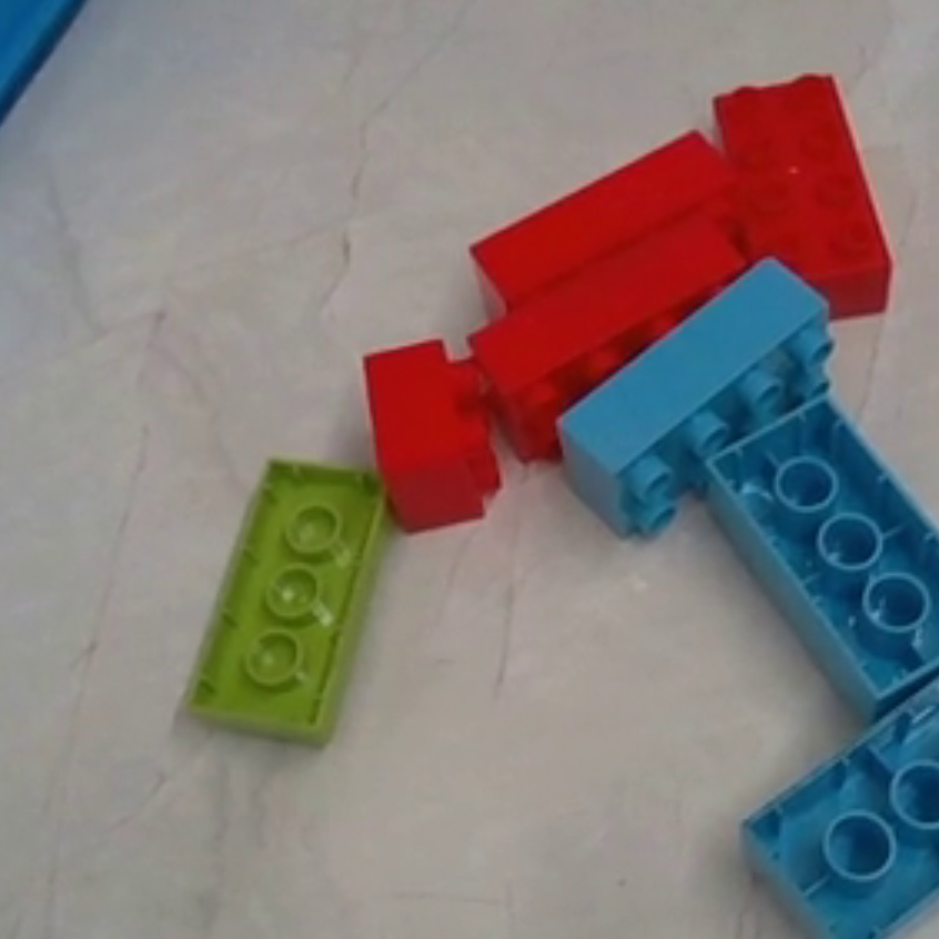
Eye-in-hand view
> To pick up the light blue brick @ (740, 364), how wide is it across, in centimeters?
2.7 cm
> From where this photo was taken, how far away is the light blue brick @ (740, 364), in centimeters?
28.2 cm
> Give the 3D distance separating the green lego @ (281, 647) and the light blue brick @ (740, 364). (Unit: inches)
4.7 in
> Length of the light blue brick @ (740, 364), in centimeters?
6.8 cm
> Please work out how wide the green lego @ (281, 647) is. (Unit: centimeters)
3.5 cm
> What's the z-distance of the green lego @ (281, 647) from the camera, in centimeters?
29.1 cm
